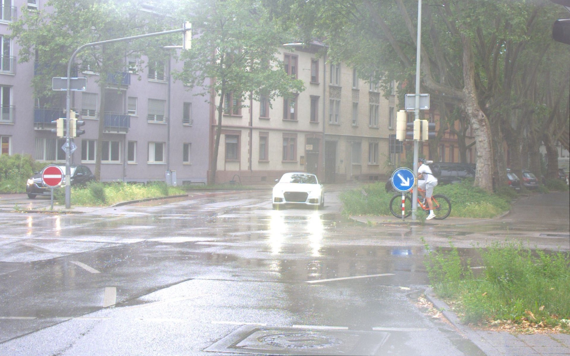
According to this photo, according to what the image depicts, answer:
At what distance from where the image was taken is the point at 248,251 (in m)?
16.1

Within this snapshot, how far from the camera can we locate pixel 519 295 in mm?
10164

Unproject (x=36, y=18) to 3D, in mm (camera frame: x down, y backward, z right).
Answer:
(-7946, -52113, -12649)

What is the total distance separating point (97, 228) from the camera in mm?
30128

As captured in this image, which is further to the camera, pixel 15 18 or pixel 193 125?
pixel 193 125

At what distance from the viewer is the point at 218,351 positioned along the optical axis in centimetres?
800

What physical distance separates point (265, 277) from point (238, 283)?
867 mm

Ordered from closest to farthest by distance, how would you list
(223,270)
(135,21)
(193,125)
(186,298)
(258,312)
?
1. (258,312)
2. (186,298)
3. (223,270)
4. (135,21)
5. (193,125)

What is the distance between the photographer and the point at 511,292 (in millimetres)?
10478

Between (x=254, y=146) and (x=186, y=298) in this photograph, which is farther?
(x=254, y=146)

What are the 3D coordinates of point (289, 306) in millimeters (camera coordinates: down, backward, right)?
(1356, -10472, 66)

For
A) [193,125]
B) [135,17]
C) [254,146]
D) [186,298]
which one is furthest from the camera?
[254,146]

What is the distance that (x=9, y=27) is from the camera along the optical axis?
56.0 meters

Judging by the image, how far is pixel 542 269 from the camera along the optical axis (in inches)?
463

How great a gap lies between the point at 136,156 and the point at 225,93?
35.1 feet

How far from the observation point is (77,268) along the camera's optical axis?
1177 inches

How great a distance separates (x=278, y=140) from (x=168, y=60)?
25.0 metres

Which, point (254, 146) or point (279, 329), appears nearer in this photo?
point (279, 329)

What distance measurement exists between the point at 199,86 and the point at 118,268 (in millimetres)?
41869

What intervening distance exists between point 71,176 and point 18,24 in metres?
29.2

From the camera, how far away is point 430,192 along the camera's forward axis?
30584 millimetres

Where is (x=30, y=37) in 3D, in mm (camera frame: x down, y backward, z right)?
(-7017, -52542, -13049)

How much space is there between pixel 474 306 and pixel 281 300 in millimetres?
2119
